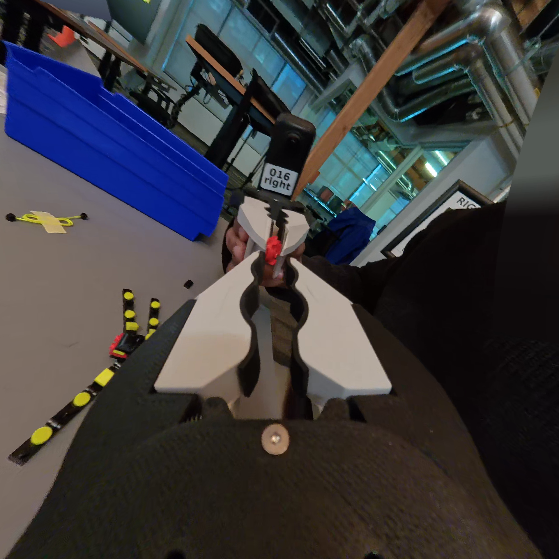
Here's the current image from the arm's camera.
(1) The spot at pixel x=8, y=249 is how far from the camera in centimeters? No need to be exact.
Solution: 20 cm
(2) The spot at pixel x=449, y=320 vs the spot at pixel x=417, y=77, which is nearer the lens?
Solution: the spot at pixel x=449, y=320
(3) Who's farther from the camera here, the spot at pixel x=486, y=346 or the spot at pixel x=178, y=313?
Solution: the spot at pixel x=486, y=346
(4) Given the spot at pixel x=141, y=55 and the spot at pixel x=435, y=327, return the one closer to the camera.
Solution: the spot at pixel x=435, y=327
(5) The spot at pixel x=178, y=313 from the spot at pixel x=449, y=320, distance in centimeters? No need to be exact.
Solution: 26 cm
